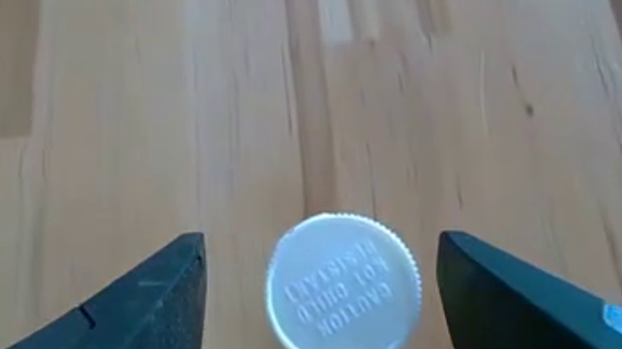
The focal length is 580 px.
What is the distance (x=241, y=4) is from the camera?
184 millimetres

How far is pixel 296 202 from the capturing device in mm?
165

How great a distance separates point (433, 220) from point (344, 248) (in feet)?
0.23

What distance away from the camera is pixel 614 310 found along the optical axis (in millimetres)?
77

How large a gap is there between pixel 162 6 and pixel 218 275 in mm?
90

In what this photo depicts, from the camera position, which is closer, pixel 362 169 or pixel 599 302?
pixel 599 302

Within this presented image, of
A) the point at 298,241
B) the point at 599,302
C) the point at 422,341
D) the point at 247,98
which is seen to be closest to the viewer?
the point at 599,302

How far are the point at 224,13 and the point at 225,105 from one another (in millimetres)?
32

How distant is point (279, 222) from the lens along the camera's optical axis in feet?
0.54

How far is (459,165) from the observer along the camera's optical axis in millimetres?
166

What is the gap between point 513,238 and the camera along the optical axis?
6.29 inches

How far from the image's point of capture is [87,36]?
18.3 cm

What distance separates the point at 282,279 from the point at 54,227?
9.8cm

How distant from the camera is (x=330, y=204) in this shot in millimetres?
164

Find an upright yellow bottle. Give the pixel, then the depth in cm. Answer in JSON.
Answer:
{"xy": [346, 293], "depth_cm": 9.6}

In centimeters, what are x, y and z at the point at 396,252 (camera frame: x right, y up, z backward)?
(1.4, -1.3, -9.7)

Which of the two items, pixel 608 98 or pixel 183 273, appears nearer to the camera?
pixel 183 273

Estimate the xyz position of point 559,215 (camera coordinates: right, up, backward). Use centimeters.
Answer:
(6.7, -1.1, -16.1)
